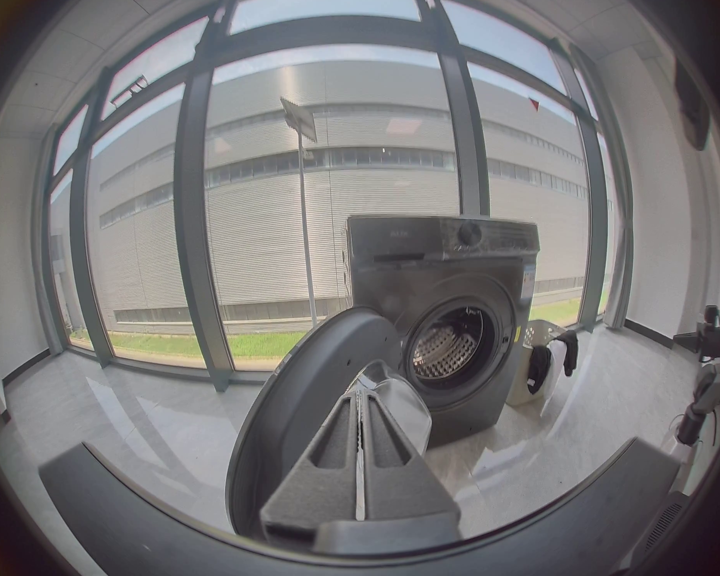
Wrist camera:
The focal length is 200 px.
From where the picture was taken, the door at 310,407 is about 17.0 centimeters away.
The camera's distance to the spot at 383,288 comes out to 45.3 centimeters.
The estimated depth of the spot at 415,235 from the camera is 43.1 centimeters.
The camera is separated from the spot at 425,141 by 89.6 centimeters.
The additional distance from the camera to the spot at 295,335, beyond the spot at 493,391, is 50.7 centimeters.
Between the spot at 500,197 and the spot at 460,126, the more distant from the lens is the spot at 500,197.
The actual distance between the door at 310,407 and the spot at 500,197 is close to 132.3 centimeters.
